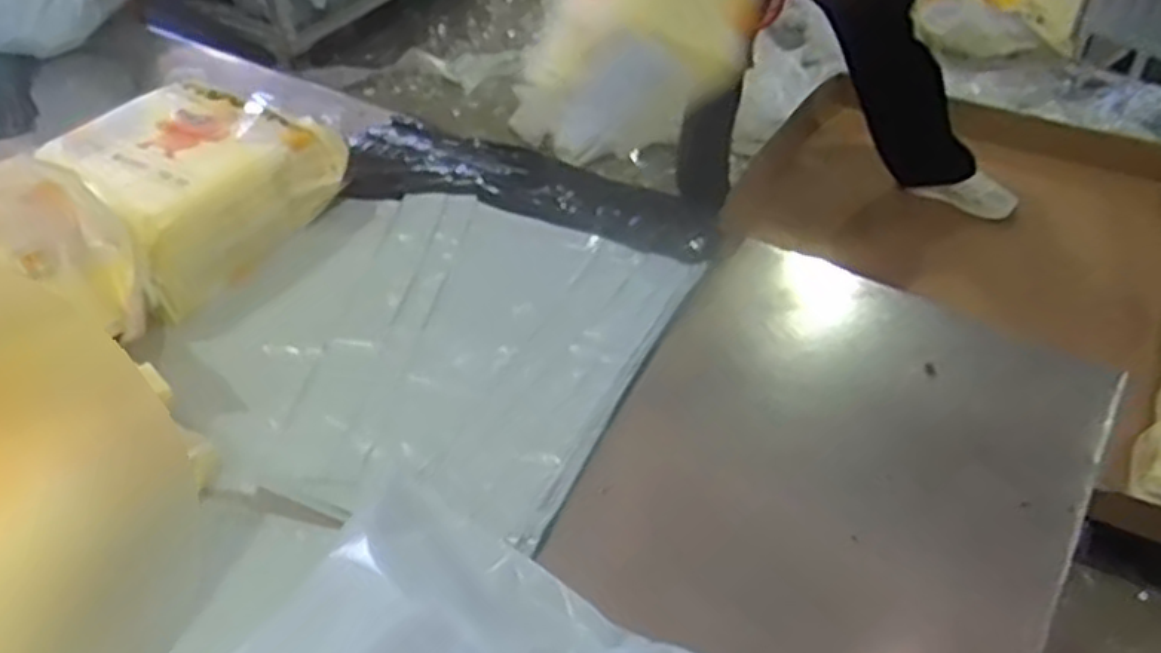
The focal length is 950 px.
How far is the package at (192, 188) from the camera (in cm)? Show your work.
Opposite edges: (144, 288), (344, 139)
Physical size ≈ 26.6 cm
Size in the image = √((344 − 144)² + (288 − 139)²) = 249 px
Distance = focal length × physical size ÷ size in the image = 950 × 26.6 ÷ 249 = 101.5 cm
